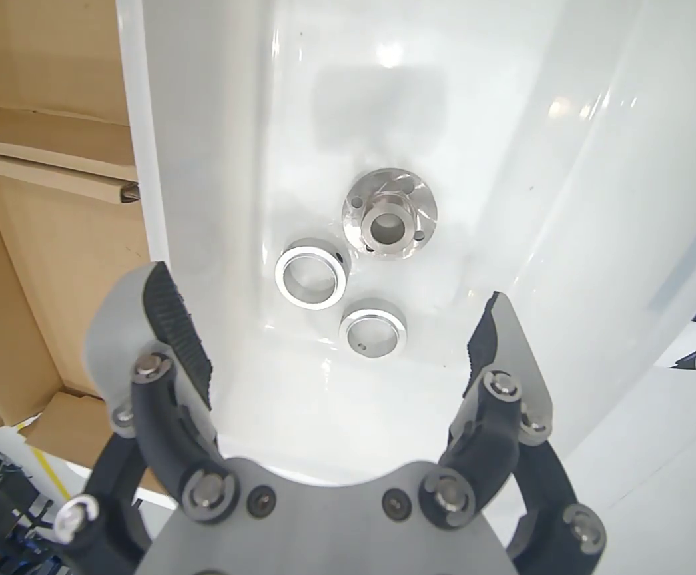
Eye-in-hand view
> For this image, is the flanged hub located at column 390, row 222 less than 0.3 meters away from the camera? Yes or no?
yes
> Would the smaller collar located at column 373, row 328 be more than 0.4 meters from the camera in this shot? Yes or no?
no
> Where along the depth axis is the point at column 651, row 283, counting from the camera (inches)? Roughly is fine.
8 inches
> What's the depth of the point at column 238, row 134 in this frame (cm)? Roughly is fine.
18 centimeters
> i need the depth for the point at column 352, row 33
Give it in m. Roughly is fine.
0.15 meters
